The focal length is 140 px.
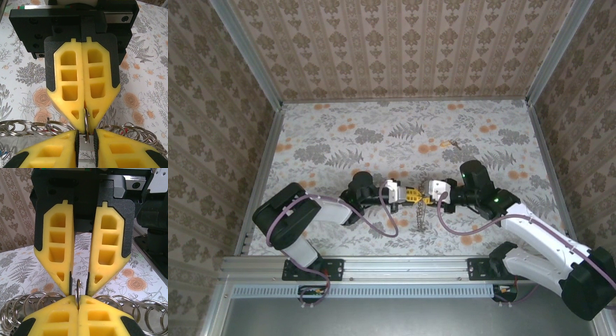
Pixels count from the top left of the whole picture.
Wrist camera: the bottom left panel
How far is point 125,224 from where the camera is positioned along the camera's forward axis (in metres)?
0.094

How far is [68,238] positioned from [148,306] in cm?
20.5

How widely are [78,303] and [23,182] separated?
613 mm

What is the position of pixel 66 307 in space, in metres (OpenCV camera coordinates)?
(-0.009, 0.030, 0.072)

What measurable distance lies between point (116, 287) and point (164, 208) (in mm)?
187

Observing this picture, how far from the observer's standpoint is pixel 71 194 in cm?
10.0

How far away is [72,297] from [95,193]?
81mm

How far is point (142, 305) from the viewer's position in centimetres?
23.4

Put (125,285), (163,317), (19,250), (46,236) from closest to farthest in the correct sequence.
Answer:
(46,236) → (163,317) → (125,285) → (19,250)

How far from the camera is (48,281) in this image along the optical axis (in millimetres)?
370

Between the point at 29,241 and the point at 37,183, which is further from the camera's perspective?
the point at 29,241

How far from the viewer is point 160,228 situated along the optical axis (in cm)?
30.0

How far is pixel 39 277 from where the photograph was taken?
39.3 centimetres

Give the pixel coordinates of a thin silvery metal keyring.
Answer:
[78, 288]

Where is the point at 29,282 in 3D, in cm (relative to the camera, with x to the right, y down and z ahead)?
(-15.8, 8.8, 38.5)

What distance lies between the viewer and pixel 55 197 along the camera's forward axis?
97 millimetres

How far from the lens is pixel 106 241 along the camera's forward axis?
100 millimetres

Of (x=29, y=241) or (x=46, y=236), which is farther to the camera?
(x=29, y=241)
